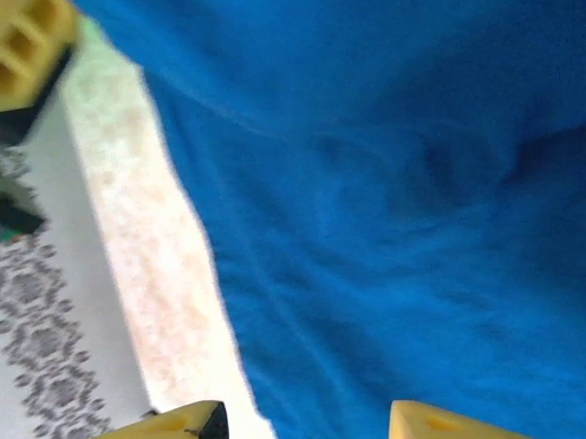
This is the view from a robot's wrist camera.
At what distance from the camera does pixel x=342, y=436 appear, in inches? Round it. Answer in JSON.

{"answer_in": 7}

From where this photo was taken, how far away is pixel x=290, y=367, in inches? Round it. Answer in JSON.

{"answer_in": 8}

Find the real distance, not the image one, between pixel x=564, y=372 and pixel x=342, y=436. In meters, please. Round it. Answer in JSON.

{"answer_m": 0.09}

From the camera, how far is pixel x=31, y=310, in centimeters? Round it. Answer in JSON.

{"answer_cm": 46}

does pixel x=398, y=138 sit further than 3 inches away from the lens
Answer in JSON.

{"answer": true}

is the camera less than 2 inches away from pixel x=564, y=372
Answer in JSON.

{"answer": false}

